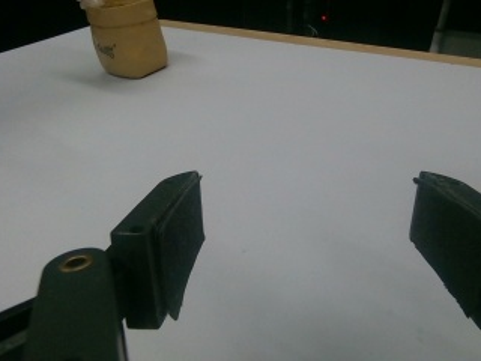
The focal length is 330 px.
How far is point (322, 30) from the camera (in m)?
1.838
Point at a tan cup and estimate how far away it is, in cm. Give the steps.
Pixel: (128, 38)
Edge pixels: (94, 47), (160, 29)
Size in the image = sqrt((160 - 94)^2 + (47 - 29)^2) = 68 px
True size ≈ 7.6 cm
Distance = focal length * true size / size in the image = 330 * 7.6 / 68 = 36.9 cm
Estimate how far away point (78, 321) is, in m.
0.052
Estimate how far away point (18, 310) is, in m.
0.061
